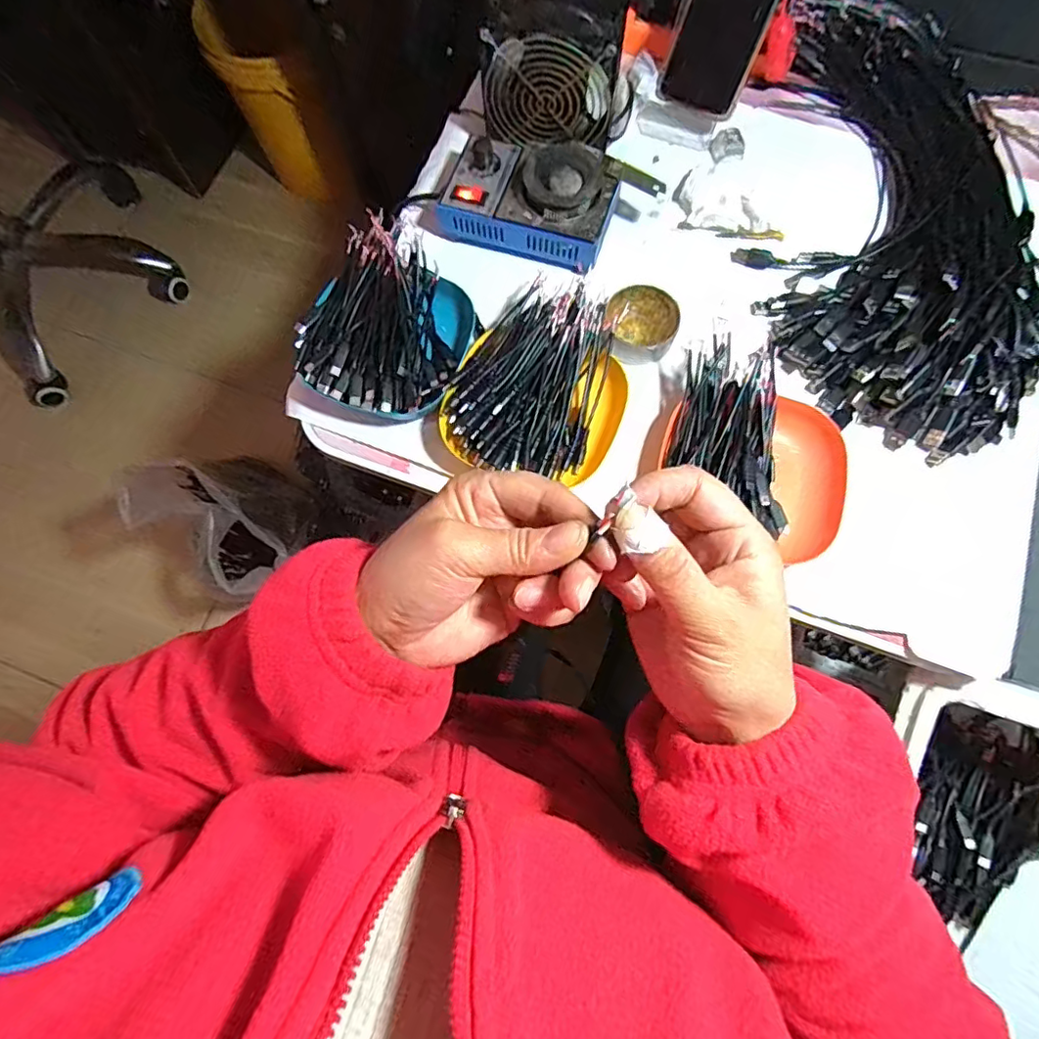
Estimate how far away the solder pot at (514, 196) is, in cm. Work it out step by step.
Opposite edges: (450, 176), (611, 217)
True span: about 15.1 cm
Span in the image = sqrt((611 - 450)^2 + (217 - 176)^2) = 166 px
Focal length: about 570 px
Depth = focal length * true span / span in the image = 570 * 15.1 / 166 = 51.8 cm
